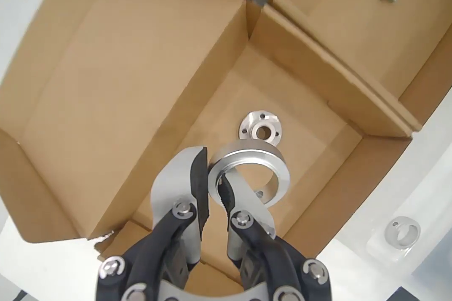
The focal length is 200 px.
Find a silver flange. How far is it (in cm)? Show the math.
Location: (260, 125)
Edges: (241, 122), (282, 130)
Size in pixels = √((282 − 241)² + (130 − 122)²) = 42 px
Physical size ≈ 5.4 cm
Distance from the camera = focal length × physical size / size in pixels = 200 × 5.4 / 42 = 25.7 cm
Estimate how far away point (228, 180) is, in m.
0.112
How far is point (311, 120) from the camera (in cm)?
26.6
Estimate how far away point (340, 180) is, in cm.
26.7
